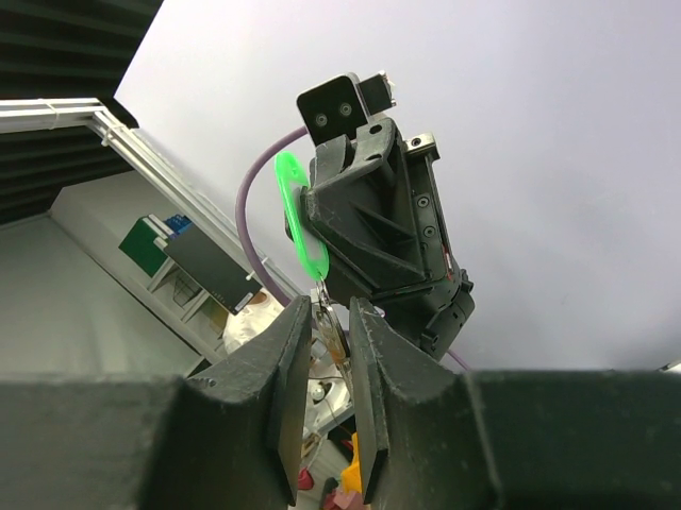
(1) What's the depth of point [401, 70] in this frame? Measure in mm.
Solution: 571 mm
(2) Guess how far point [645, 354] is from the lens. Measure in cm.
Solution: 64.5 cm
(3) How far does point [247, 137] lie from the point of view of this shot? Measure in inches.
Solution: 25.9 in
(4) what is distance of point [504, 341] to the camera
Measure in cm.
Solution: 69.5 cm
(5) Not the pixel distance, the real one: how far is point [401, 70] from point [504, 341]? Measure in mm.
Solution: 458 mm
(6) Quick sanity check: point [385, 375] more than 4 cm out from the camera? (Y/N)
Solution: Y
